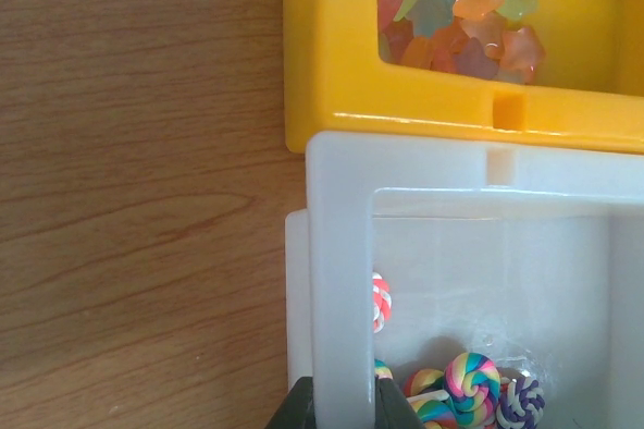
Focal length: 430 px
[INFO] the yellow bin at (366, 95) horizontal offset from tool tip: 0.3 centimetres right
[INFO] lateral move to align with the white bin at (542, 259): 8.1 centimetres right
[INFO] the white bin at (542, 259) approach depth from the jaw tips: 8.6 centimetres
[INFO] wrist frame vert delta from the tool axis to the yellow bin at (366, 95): 6.4 centimetres up
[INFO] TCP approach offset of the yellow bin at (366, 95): 1.4 centimetres
